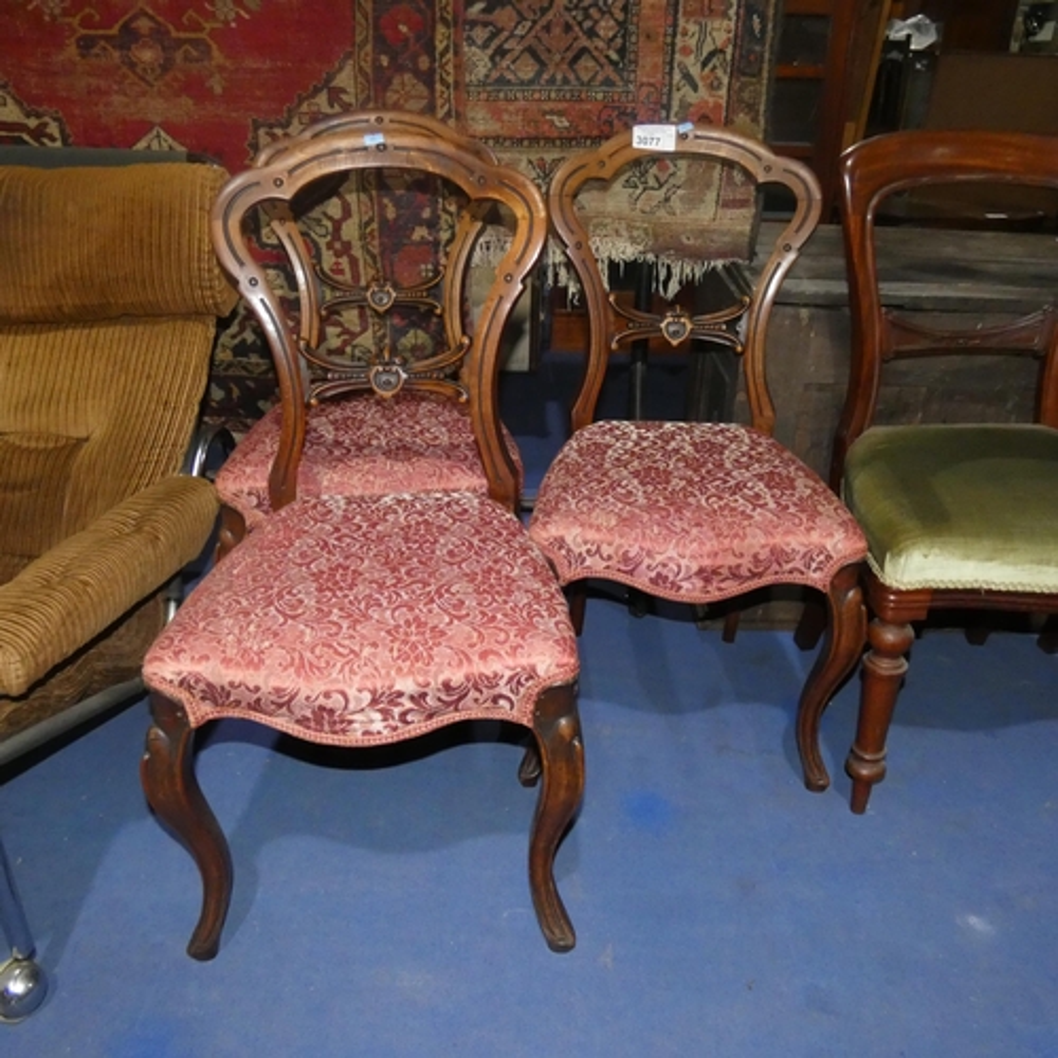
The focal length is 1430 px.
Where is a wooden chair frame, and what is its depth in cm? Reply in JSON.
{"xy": [714, 329], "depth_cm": 190.8}
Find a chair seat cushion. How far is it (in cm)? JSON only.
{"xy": [373, 621], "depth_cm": 150.7}
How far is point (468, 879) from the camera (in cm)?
174.7
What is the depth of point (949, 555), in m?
1.671
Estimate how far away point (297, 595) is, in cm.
154.0
